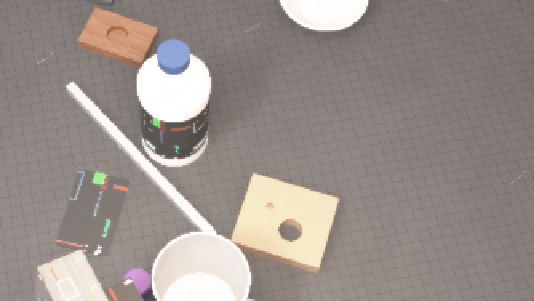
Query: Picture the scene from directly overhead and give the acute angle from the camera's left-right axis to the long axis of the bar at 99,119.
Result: 47°
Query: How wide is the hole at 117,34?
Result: 2.3 cm
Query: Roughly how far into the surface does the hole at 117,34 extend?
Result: 0.8 cm
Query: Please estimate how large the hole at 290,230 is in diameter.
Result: 2.4 cm
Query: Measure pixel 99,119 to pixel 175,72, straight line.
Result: 16.3 cm
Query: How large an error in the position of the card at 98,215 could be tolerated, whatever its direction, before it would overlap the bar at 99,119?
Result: 1.8 cm
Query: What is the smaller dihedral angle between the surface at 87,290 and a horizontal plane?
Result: 11°
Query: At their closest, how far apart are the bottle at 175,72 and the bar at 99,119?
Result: 0.8 cm
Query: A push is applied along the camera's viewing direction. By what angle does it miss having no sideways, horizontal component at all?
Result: 27°
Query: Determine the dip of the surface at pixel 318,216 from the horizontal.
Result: 0°
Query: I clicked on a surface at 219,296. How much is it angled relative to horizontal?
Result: 0°
